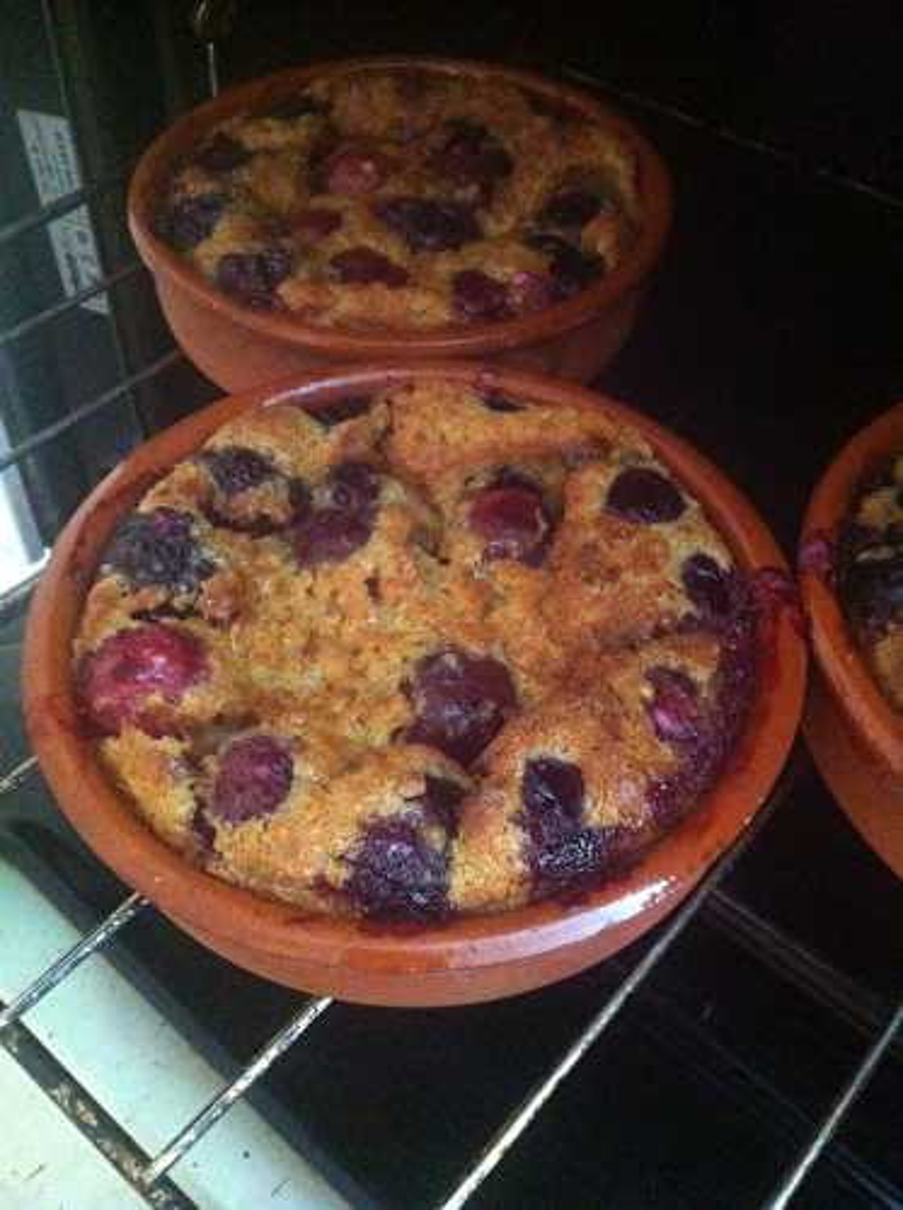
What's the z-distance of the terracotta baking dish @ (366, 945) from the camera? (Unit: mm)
About 378 millimeters.
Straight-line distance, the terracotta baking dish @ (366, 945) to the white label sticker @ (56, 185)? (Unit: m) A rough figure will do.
Close to 0.27 meters.
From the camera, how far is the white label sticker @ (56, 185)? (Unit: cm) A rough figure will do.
It's roughly 56 centimeters from the lens.
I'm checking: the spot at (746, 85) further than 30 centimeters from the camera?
Yep.
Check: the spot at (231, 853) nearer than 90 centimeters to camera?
Yep.
